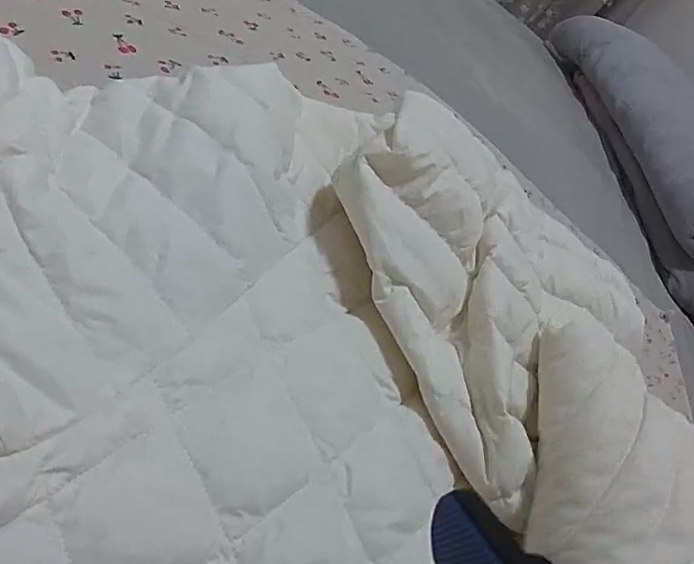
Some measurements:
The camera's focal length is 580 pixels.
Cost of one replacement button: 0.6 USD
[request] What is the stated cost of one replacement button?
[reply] 0.6 USD
[request] Could you estimate how far the point at (x=126, y=325) is from the camera (centimeters)? Answer in JSON.
[reply] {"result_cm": 18.0}
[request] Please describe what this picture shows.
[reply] The picture shows a rumpled, cream-white quilted padded item spread over fabric with a small cherry print, with a dark ridged tip at the bottom edge and grey cushioned material at the upper right.
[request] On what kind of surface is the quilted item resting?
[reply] It is resting on a pale fabric surface decorated with a small red cherry print.
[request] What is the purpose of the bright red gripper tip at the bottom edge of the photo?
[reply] The tip at the bottom edge is dark blue and black rather than red, and its purpose cannot be confirmed from the photo alone.
